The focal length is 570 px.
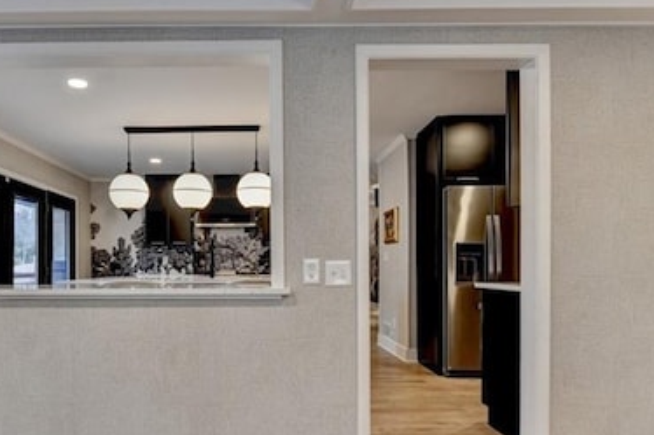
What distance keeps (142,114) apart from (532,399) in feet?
12.1

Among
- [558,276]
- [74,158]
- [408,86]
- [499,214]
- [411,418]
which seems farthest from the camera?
[74,158]

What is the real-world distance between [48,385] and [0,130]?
11.6ft

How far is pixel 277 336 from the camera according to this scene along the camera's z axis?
102 inches

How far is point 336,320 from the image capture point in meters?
2.64

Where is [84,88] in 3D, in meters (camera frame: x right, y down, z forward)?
(-1.76, -0.93, 4.02)

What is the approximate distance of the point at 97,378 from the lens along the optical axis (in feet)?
8.19

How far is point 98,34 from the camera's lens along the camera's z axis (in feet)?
8.54

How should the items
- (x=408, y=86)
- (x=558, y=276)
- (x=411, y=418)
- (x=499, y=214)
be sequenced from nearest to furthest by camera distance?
(x=558, y=276) → (x=411, y=418) → (x=408, y=86) → (x=499, y=214)

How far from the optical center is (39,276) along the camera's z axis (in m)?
6.38

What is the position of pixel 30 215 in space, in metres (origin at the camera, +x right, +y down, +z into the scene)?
(-3.38, -0.03, 6.16)

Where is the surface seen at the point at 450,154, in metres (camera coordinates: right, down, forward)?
(1.10, -0.56, 5.50)

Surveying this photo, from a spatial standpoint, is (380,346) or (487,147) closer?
(487,147)

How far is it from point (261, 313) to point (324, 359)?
0.36 metres

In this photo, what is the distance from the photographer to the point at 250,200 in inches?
201

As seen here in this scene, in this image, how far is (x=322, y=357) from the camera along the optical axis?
262cm

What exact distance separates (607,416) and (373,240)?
7.12m

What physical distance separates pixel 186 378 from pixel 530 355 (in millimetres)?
1618

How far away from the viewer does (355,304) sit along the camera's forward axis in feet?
8.71

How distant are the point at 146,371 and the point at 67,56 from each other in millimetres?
1515

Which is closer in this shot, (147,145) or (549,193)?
(549,193)

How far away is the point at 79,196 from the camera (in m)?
7.64

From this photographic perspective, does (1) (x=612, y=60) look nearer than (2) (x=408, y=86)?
Yes
